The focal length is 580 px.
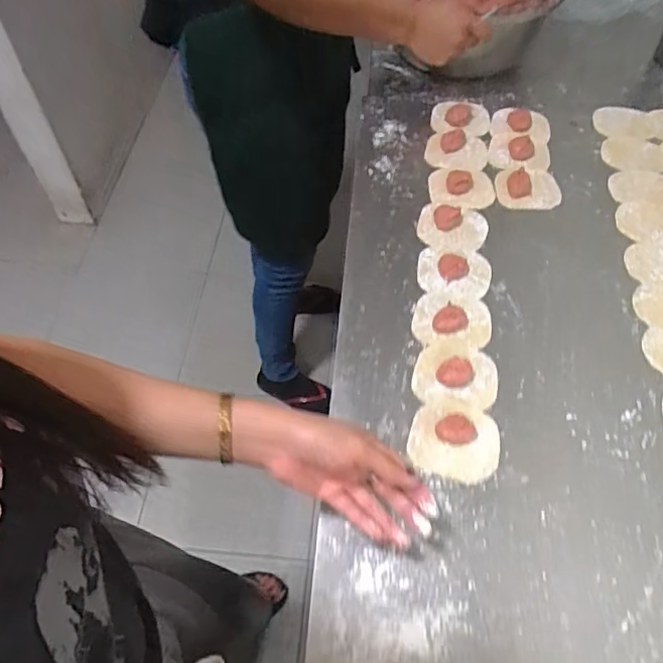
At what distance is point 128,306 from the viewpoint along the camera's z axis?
2054mm

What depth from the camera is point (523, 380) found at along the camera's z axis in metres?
0.603

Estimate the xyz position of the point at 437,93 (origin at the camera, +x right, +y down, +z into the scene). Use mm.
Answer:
(160, -358, 867)

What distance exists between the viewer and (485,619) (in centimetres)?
47.6

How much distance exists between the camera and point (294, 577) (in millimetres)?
1231

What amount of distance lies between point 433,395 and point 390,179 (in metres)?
0.330

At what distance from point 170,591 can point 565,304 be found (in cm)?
50.2

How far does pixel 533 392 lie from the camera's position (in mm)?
599

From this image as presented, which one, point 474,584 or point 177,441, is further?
point 474,584

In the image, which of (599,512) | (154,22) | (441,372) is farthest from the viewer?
(154,22)

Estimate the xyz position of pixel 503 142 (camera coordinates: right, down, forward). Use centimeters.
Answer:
(23.8, -26.2, 80.1)

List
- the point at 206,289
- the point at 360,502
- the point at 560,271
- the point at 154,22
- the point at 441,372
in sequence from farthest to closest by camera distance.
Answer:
the point at 206,289, the point at 154,22, the point at 560,271, the point at 441,372, the point at 360,502

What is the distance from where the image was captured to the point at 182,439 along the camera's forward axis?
17.03 inches

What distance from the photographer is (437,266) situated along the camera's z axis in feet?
2.280

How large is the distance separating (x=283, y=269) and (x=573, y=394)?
73.1 cm

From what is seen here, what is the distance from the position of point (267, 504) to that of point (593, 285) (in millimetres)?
895

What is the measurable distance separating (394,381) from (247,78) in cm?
71.4

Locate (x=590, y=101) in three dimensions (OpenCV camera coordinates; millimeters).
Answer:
(389, -345, 865)

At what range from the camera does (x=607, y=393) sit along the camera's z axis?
0.592 meters

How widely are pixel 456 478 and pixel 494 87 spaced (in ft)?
2.058

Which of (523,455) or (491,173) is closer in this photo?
(523,455)

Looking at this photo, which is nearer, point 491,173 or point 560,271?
point 560,271

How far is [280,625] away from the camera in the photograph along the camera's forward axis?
1177 mm
